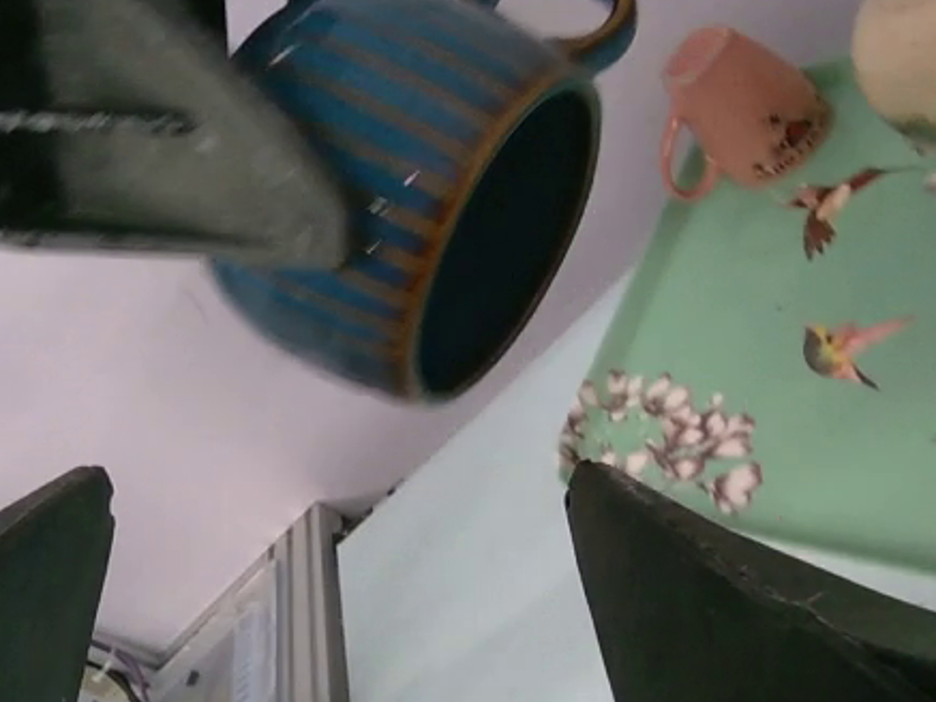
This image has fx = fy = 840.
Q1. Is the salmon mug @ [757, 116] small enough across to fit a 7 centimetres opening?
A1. No

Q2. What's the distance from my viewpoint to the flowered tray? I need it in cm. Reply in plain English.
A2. Around 42 centimetres.

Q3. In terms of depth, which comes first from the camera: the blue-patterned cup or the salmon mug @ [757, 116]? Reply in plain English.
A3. The closer one is the blue-patterned cup.

